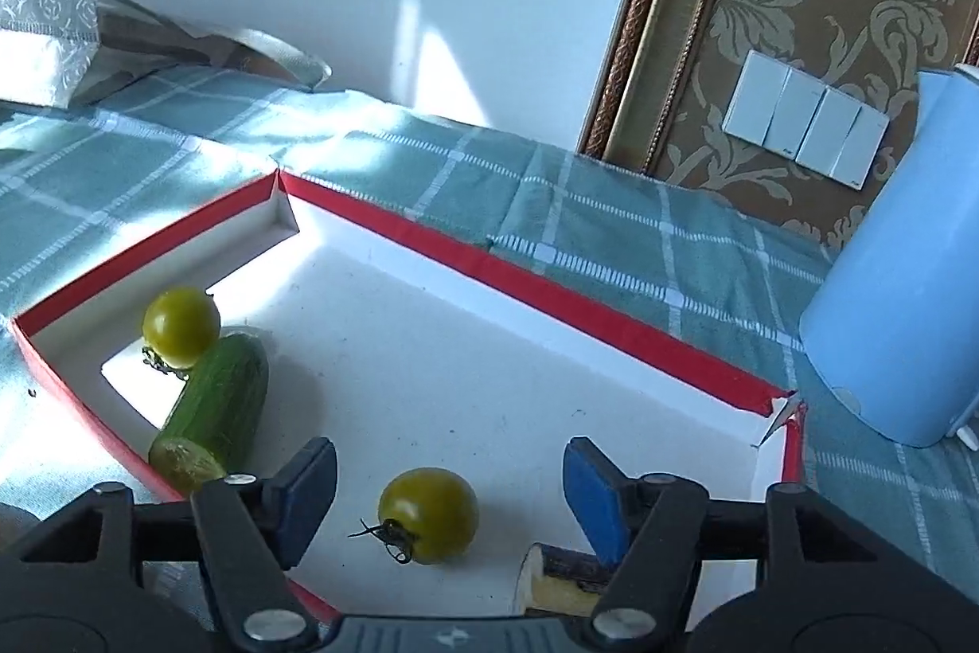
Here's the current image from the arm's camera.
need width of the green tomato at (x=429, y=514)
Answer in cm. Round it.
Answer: That'd be about 3cm.
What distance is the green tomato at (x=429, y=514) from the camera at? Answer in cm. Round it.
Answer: Roughly 19cm.
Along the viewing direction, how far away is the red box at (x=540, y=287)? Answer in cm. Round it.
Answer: It's 30cm away.
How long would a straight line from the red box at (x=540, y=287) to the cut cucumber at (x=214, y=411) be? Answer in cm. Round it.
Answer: 17cm or so.
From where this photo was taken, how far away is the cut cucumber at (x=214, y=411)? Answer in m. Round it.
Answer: That's 0.20m.
